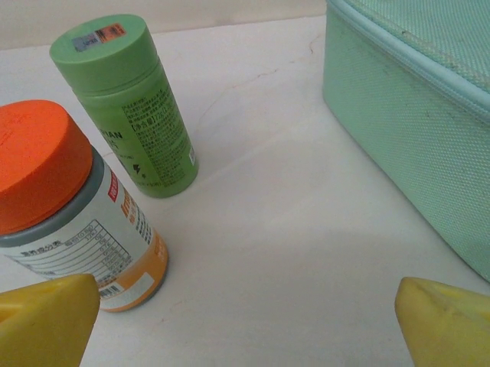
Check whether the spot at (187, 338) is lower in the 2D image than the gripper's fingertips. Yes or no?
Yes.
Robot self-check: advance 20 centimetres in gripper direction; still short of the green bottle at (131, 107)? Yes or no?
No
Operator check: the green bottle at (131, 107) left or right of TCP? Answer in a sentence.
For alignment with the green bottle at (131, 107), the direction of travel is left.
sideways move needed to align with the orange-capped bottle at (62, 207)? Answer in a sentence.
The left/right gap between the gripper fingers and the orange-capped bottle at (62, 207) measures 6.5 centimetres left.
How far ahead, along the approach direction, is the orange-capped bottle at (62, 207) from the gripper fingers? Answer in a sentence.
The approach depth from the fingertips to the orange-capped bottle at (62, 207) is about 2.0 centimetres.
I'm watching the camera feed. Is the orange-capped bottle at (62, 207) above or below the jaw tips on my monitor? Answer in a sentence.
The orange-capped bottle at (62, 207) appears above the jaw tips in the shot.
